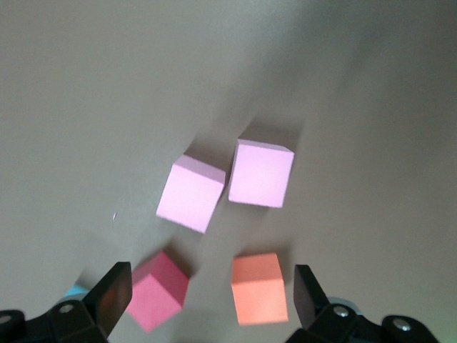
Q1. Work out where to send the fingers, relative to themselves, to reach the red block. [cm] Round it. Positive means right and down and forward.
A1. -8, 9, 16

